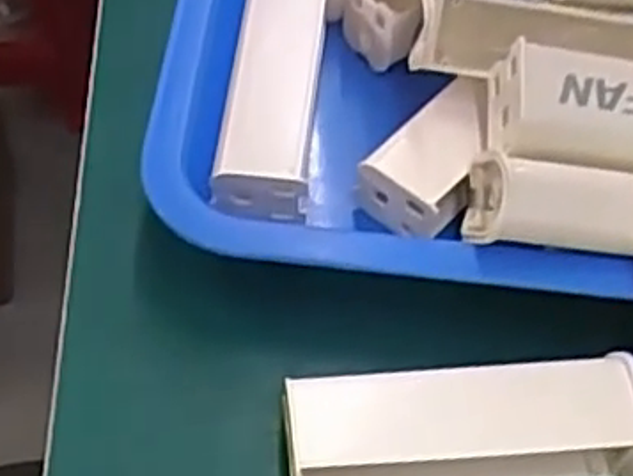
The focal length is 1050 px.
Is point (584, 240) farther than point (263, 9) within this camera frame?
No

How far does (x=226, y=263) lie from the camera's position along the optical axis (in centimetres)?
32.5

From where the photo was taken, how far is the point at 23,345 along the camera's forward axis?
106.5 cm

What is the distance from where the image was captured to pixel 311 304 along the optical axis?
32.0 cm

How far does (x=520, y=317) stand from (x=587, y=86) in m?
0.073

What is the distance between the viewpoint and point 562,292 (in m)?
0.322

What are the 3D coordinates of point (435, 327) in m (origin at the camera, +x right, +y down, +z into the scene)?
(0.035, 0.027, 0.316)

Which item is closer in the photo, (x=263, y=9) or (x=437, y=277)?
(x=437, y=277)

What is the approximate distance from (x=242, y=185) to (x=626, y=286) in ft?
0.407

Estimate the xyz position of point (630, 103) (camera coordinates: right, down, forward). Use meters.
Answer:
(0.094, -0.040, 0.327)

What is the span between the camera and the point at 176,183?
339 millimetres

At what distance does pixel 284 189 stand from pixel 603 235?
100 mm

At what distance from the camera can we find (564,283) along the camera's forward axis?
322 mm

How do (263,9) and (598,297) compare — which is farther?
(263,9)

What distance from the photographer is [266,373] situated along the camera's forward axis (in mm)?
316

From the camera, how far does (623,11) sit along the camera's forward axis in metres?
0.351

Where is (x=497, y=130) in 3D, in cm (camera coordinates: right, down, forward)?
(5.6, -3.3, 33.3)

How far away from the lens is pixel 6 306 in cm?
116.8

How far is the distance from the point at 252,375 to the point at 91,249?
0.075 meters

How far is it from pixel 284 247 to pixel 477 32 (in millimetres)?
99
